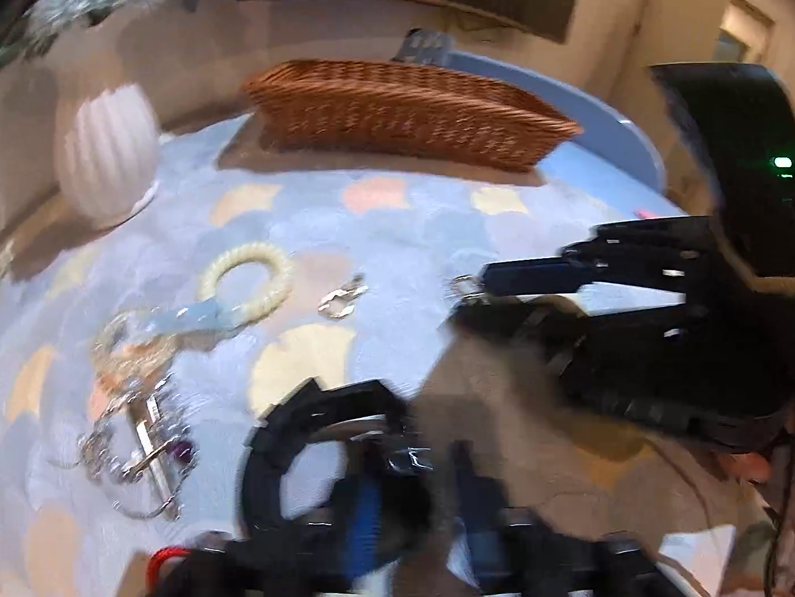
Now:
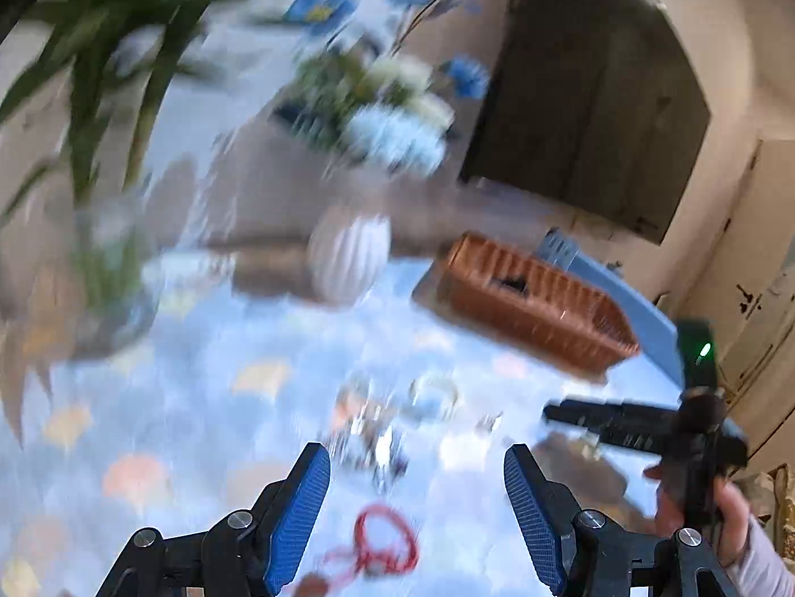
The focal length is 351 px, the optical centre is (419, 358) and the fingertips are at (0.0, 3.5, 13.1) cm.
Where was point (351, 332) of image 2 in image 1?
[126, 249]
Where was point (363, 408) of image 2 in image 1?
[127, 368]
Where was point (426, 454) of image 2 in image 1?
[228, 397]
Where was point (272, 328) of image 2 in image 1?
[42, 303]
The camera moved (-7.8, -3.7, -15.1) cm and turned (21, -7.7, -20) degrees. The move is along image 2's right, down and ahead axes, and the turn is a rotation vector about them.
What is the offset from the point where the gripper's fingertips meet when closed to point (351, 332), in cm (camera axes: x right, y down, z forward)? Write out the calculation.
In image 1: (126, 249)
Lens distortion: too large to triangulate
Depth by eye ~ 37.2 cm
Right of the camera ~ -7.4 cm
Down from the camera ~ -2.7 cm
Offset = (right, down, depth) - fingertips = (-7.4, -2.7, 37.2) - (0.0, 3.5, 13.1) = (-7.4, -6.2, 24.1) cm
Between the fingers? no
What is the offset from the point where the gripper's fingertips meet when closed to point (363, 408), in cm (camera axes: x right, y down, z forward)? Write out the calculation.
In image 1: (127, 368)
Lens distortion: too large to triangulate
Depth by eye ~ 29.9 cm
Right of the camera ~ -4.9 cm
Down from the camera ~ 4.4 cm
Offset = (right, down, depth) - fingertips = (-4.9, 4.4, 29.9) - (0.0, 3.5, 13.1) = (-4.9, 0.9, 16.8) cm
Between the fingers? no
